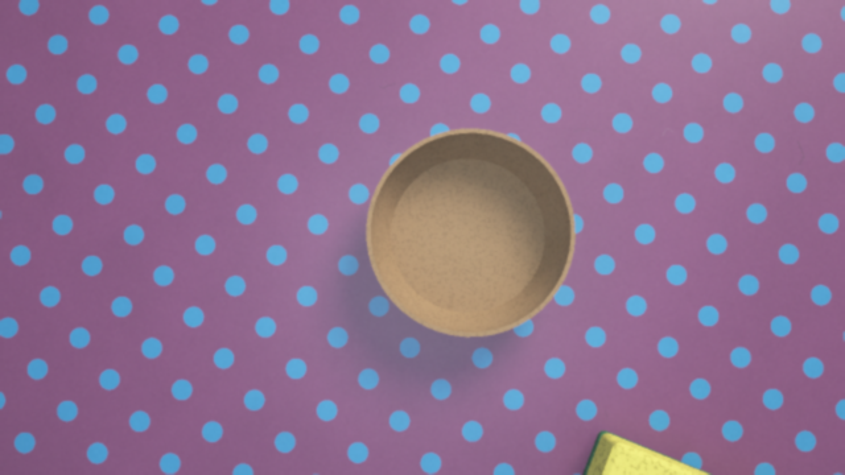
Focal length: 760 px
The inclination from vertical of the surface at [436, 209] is 90 degrees.
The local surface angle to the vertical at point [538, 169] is 18 degrees.
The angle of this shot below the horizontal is 86 degrees.
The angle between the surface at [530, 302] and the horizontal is 71 degrees.
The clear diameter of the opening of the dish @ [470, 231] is 0.090 meters.
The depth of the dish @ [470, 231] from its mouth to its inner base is 0.022 meters.
